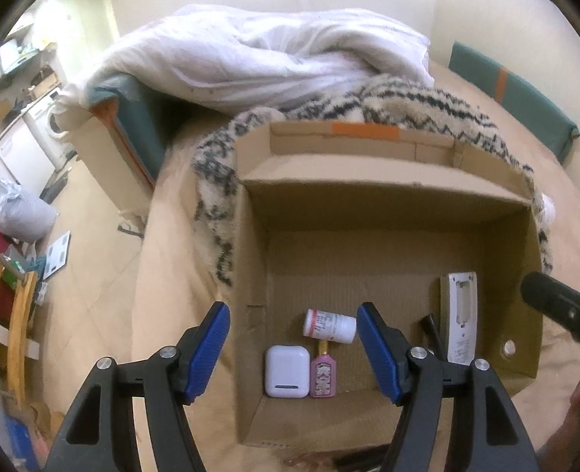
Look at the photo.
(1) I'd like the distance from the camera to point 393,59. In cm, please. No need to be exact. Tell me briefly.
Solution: Its depth is about 44 cm.
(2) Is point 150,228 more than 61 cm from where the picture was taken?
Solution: No
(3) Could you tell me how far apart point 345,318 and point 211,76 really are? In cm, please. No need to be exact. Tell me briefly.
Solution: Roughly 43 cm in a straight line.
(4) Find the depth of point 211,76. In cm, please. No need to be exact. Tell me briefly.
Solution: Its depth is about 33 cm.
